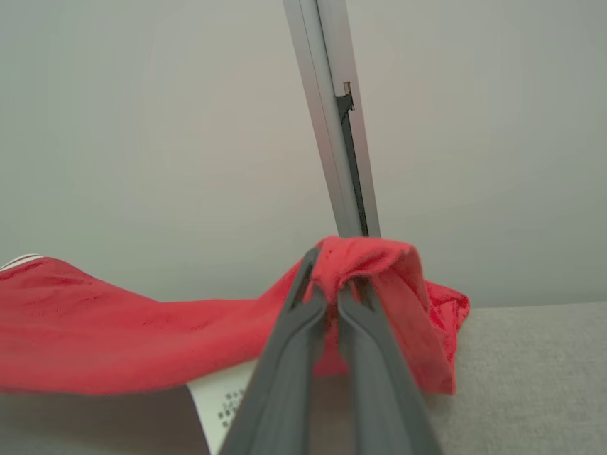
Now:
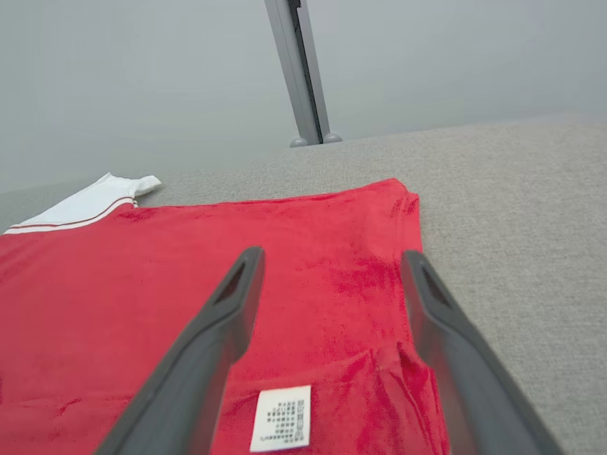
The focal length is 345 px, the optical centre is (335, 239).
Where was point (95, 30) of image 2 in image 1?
[105, 132]
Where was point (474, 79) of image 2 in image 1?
[584, 198]
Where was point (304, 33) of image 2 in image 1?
[357, 140]
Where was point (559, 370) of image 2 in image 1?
out of view
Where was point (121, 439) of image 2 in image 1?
on the gripper
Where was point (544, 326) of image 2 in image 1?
out of view
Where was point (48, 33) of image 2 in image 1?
[54, 134]
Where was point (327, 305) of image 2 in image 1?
out of view
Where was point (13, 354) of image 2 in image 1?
out of view
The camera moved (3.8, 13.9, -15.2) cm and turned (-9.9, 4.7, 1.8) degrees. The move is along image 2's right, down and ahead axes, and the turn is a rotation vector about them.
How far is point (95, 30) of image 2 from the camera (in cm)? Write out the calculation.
Same point in image 1: (105, 132)
Lens distortion: too large to triangulate
Estimated depth ≈ 59.0 cm
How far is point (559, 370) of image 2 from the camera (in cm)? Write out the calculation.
Same point in image 1: out of view, so can't triangulate
Estimated depth ≈ 16.7 cm
